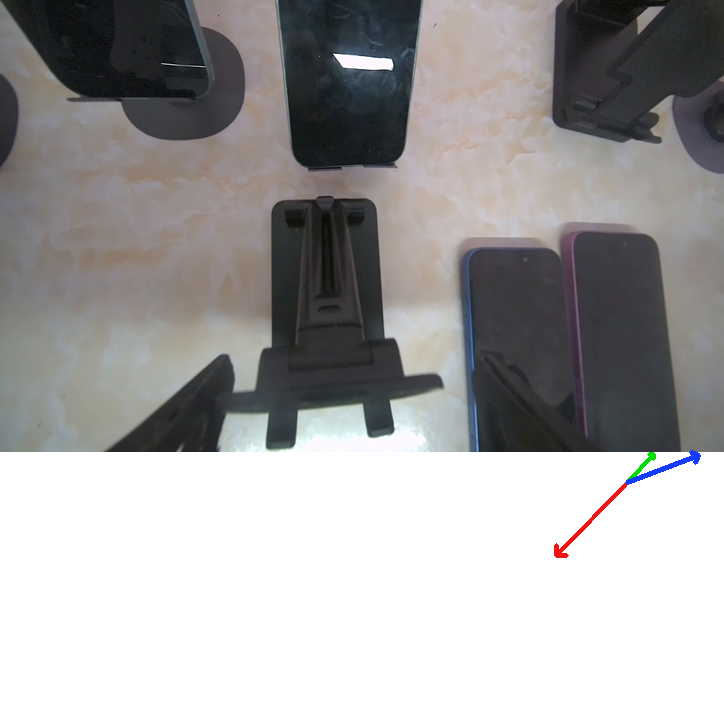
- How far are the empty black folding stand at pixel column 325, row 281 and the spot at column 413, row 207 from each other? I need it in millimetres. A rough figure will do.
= 100
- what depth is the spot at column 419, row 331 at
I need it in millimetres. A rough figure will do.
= 172
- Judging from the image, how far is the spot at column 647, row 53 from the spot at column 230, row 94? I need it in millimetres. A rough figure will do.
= 272
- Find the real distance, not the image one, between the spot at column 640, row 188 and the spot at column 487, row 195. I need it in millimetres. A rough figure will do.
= 135
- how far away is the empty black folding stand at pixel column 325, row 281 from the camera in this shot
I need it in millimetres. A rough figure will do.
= 110
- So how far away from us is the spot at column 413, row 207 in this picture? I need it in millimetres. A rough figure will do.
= 184
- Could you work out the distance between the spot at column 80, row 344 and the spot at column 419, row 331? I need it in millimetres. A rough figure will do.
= 209
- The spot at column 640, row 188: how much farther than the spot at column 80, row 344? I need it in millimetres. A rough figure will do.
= 57
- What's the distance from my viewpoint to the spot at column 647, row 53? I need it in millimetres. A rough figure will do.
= 157
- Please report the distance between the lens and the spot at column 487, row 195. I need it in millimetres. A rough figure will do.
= 192
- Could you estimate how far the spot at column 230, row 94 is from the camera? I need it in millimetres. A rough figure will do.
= 181
